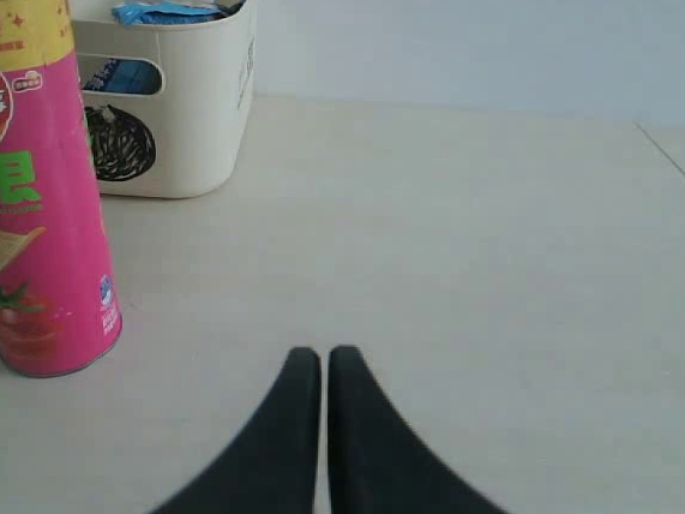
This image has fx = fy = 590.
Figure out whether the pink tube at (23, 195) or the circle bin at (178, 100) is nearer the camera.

pink tube

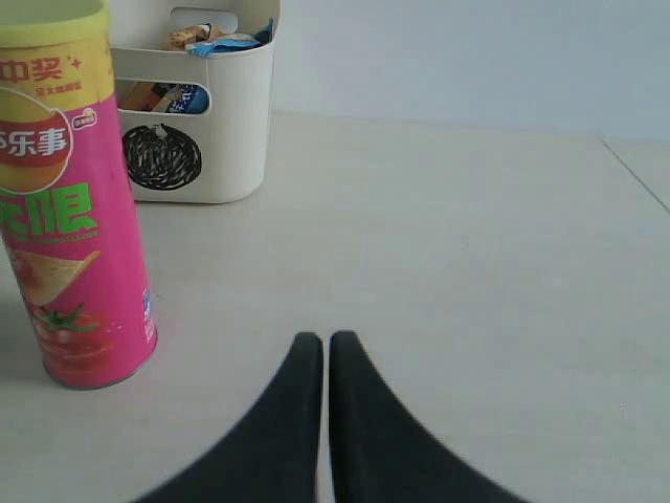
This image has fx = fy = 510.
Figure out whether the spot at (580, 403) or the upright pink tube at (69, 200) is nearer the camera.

upright pink tube at (69, 200)

